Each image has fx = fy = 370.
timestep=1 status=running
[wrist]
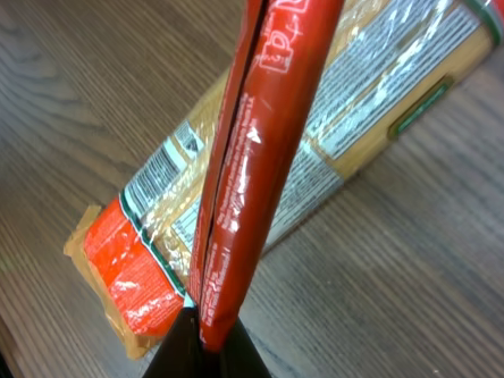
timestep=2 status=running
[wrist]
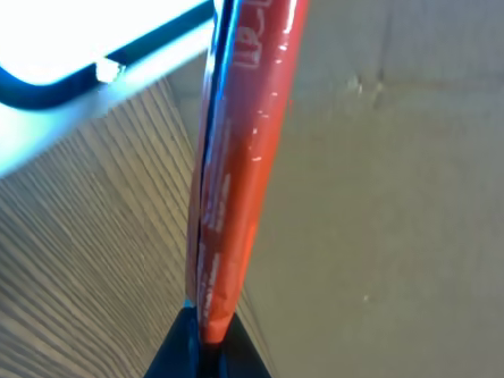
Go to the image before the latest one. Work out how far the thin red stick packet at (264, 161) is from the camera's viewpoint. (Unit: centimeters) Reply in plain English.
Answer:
The distance between the camera and the thin red stick packet at (264, 161) comes out to 6.2 cm.
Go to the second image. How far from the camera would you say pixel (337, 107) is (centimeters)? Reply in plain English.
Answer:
The estimated depth of pixel (337, 107) from the camera is 20.9 cm.
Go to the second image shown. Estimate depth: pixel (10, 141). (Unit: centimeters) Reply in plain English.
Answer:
Measured from the camera, pixel (10, 141) is 7.8 cm away.
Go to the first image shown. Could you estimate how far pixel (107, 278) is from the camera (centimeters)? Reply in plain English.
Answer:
The camera is separated from pixel (107, 278) by 20.5 cm.
